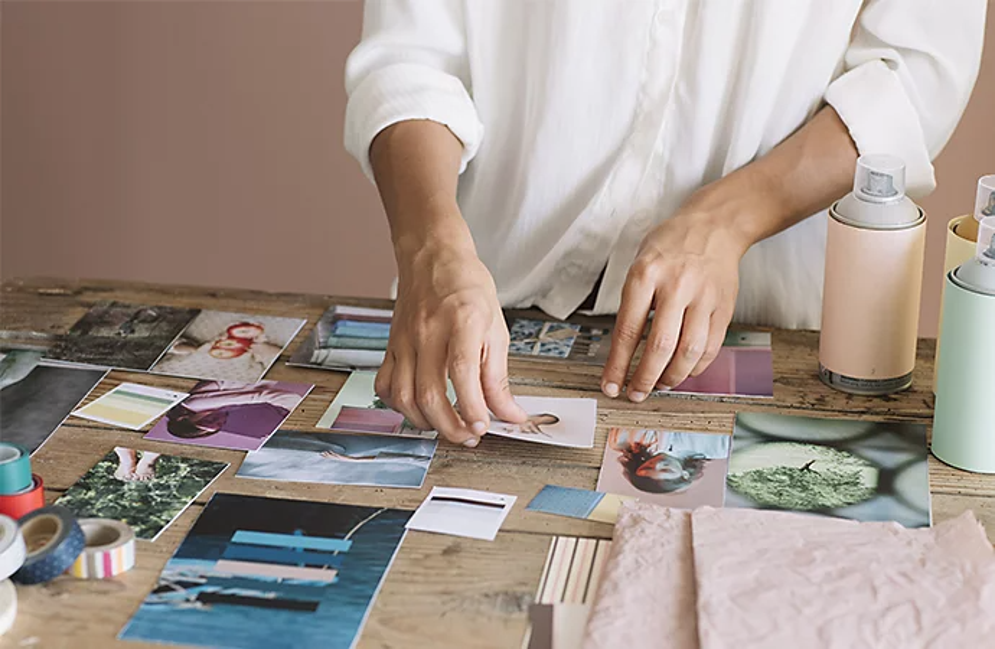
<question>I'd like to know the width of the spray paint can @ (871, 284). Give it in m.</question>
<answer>Approximately 0.07 m</answer>
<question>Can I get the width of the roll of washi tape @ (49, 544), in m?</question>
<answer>Approximately 0.05 m</answer>
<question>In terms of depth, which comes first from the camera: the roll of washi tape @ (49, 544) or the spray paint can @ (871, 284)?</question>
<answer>The roll of washi tape</answer>
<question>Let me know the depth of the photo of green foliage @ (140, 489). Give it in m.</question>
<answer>Approximately 1.23 m</answer>
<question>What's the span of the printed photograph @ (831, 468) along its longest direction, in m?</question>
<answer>Approximately 0.13 m</answer>
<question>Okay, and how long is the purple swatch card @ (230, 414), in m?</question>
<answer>Approximately 0.13 m</answer>
